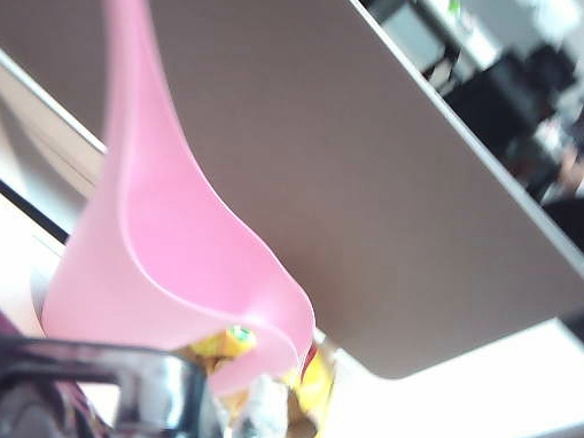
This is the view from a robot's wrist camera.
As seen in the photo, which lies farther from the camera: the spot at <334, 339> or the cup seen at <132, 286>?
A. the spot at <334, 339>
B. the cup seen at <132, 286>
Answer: A
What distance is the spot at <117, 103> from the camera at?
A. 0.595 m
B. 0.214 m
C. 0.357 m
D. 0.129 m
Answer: C
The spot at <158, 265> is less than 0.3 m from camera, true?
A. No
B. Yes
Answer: A
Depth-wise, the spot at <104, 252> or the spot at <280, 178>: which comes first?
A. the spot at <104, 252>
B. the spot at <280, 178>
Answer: A
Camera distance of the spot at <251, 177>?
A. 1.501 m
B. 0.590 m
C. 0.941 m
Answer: B
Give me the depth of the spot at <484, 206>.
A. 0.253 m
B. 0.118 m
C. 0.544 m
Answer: C
